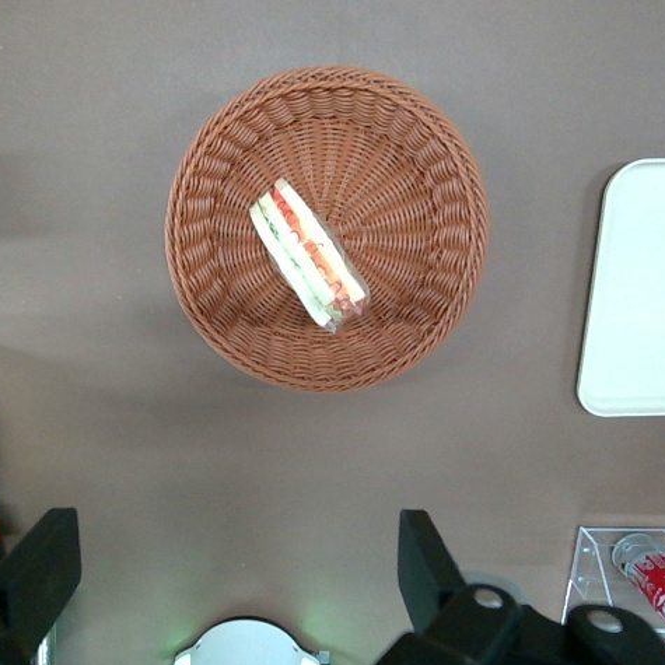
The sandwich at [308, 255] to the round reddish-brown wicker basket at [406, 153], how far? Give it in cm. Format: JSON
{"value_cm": 15.0}
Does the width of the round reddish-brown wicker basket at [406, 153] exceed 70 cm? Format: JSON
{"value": false}
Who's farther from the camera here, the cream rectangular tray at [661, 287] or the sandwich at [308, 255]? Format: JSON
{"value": "cream rectangular tray"}
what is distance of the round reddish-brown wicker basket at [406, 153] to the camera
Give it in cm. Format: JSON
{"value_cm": 51.0}
